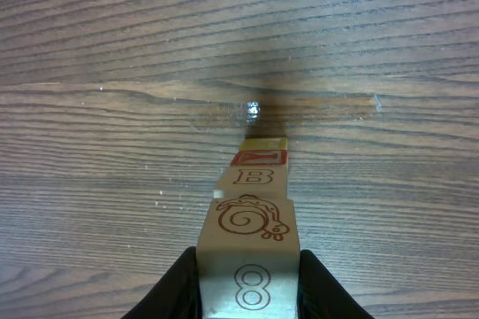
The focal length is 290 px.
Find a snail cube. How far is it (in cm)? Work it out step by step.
Location: (247, 252)
Opposite edges: (197, 256), (299, 256)
Apparent size = 299 − 197 = 102 px
True size ≈ 2.9 cm
Distance = focal length × true size / apparent size = 290 × 2.9 / 102 = 8.2 cm
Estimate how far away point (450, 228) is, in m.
0.209
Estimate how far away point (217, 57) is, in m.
0.192
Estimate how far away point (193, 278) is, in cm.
7.7
